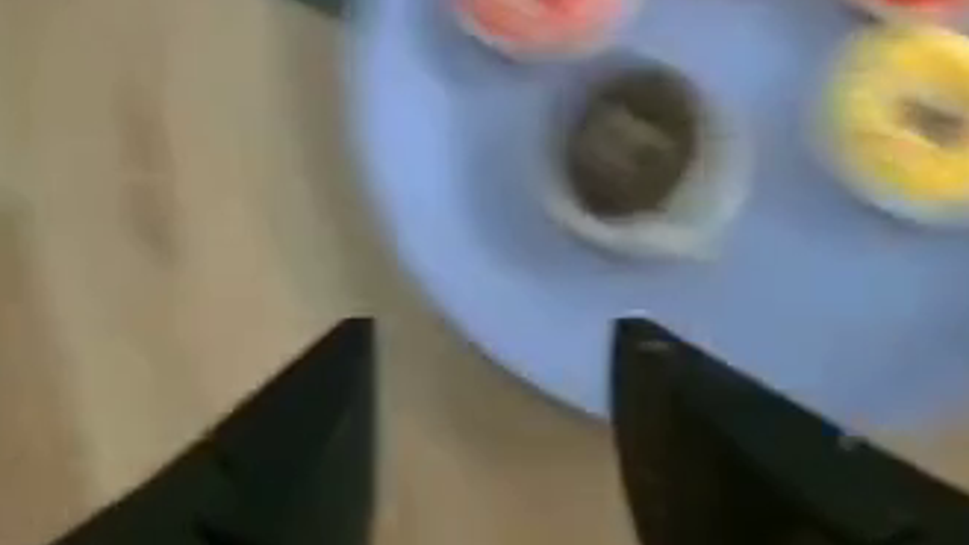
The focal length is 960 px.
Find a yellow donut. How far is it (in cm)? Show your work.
Position in the image: (938, 131)
Edge pixels: (909, 211), (968, 35)
Size in pixels = sqrt((968 - 909)^2 + (211 - 35)^2) = 186 px
Real size: about 4.5 cm
Distance = focal length * real size / size in pixels = 960 * 4.5 / 186 = 23.2 cm
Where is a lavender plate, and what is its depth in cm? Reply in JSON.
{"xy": [890, 319], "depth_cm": 23.6}
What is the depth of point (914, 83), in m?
0.231
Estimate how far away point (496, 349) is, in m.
0.244
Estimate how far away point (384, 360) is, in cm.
26.3
